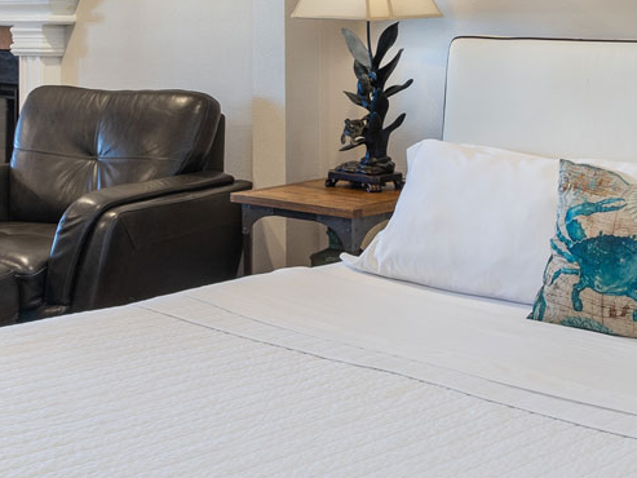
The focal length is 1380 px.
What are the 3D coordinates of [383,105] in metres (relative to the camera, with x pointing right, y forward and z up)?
(0.19, 4.00, 0.39)

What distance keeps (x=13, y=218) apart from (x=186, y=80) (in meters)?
0.81

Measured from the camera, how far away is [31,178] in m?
4.81

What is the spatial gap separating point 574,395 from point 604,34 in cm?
172

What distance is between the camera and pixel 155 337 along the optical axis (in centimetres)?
263

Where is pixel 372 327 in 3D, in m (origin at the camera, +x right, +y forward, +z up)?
(0.11, 2.74, -0.17)

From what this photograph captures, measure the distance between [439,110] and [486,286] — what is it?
1243mm

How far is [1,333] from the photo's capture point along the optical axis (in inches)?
103

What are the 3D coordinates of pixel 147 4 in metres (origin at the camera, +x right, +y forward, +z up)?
(-0.65, 5.25, 0.90)

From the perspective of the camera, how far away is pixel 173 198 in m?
4.22

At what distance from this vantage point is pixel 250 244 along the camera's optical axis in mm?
4262

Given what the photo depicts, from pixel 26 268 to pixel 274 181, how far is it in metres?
0.94

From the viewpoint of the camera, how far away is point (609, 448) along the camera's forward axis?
1.99 m

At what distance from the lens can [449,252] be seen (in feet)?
10.1

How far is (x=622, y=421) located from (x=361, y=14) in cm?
196

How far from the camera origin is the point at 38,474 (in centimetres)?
187

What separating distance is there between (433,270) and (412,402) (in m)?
0.91

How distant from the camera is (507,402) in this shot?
2.23 meters
